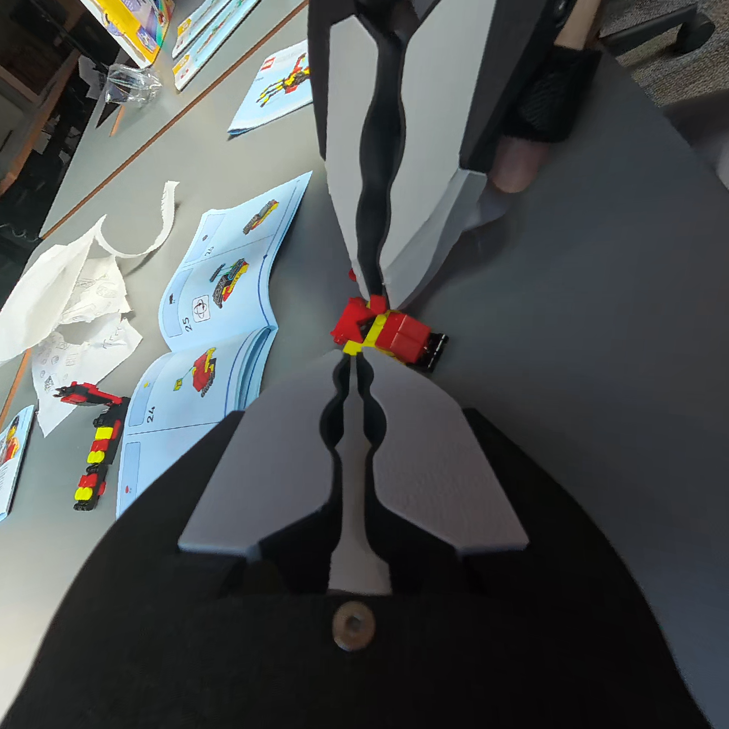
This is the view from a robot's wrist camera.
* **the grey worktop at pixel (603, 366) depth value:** 123 mm
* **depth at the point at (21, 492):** 296 mm
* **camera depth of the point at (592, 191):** 150 mm
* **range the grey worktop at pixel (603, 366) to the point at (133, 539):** 138 mm
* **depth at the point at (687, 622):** 90 mm
